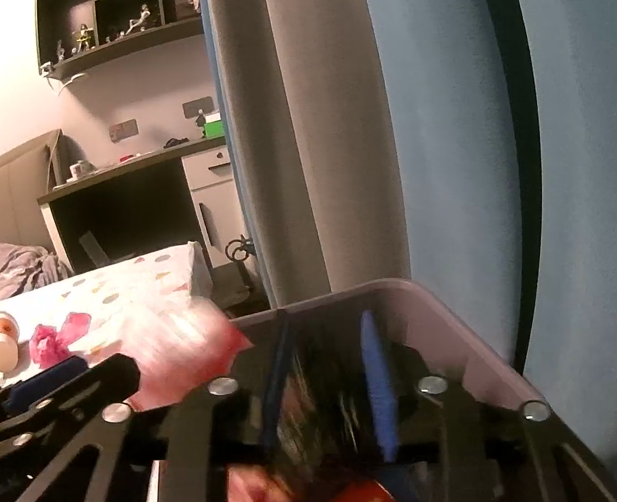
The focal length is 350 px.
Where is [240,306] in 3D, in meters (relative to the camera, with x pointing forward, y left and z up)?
(1.228, 0.246, -0.200)

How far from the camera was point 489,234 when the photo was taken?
0.672 ft

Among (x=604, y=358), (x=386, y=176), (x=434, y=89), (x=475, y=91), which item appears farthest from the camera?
(x=386, y=176)

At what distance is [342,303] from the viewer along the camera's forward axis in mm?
346

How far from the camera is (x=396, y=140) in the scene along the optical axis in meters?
0.291

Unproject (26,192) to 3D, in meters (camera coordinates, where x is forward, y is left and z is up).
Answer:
(1.391, 1.514, 0.292)

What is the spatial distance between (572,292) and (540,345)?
5.6cm

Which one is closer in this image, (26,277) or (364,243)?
(364,243)

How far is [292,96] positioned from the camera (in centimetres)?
33.8

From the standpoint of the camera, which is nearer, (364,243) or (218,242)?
(364,243)

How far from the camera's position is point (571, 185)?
12.6cm

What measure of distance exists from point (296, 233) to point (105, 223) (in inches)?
58.84

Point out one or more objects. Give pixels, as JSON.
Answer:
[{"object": "black bag", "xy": [327, 392]}]

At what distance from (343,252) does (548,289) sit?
0.256 meters

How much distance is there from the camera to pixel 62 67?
125.7 cm

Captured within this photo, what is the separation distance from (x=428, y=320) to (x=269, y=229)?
257 millimetres

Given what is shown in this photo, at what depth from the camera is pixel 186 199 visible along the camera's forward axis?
1473 mm

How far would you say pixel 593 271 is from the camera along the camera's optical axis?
12.3 cm
